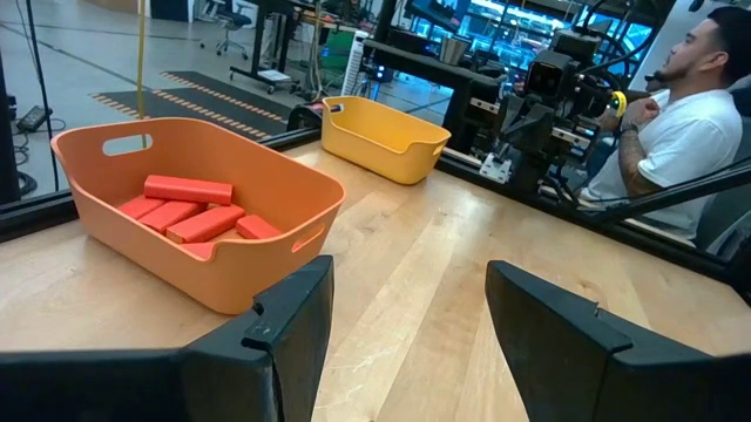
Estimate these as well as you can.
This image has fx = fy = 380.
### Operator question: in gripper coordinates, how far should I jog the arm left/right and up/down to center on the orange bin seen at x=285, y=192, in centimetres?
left 10.2 centimetres, down 5.2 centimetres

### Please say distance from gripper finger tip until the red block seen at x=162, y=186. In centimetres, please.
32.6 centimetres

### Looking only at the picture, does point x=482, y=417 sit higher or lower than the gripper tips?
lower

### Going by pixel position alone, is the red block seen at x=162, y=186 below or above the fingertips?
above

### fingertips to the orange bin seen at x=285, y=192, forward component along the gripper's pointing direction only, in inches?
10.3 inches

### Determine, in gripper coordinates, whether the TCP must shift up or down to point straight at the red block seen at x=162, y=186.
down

